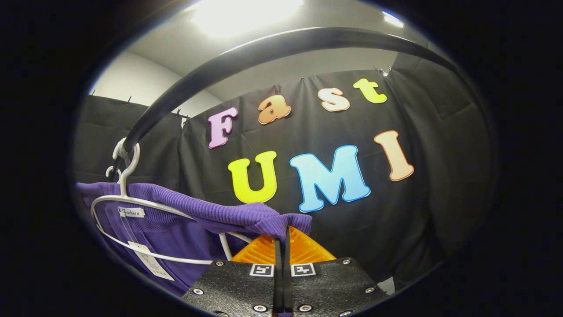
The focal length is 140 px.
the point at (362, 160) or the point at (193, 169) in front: the point at (362, 160)
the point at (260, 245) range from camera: 9.8 centimeters
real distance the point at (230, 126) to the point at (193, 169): 46.4 centimeters
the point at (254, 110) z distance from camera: 89.5 centimeters
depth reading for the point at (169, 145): 93.3 centimeters
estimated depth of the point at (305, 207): 61.4 centimeters
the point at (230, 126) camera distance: 91.3 centimeters
